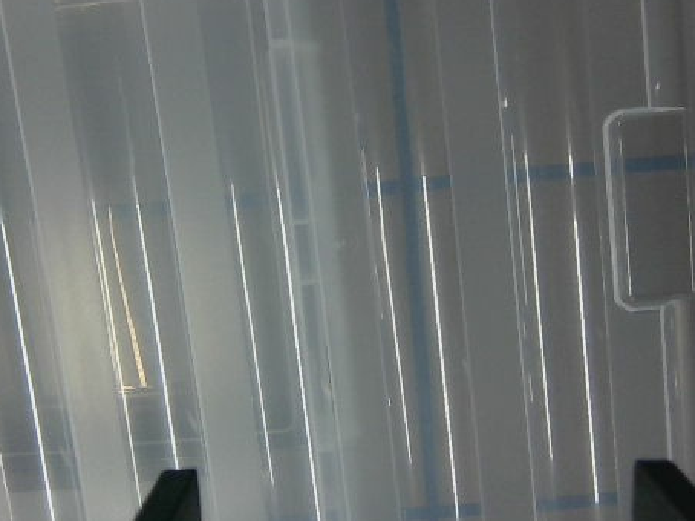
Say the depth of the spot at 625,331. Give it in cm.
50.3 cm
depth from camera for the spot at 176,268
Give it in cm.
49.5 cm
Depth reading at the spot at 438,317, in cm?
50.4 cm
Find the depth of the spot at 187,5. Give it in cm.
46.5 cm
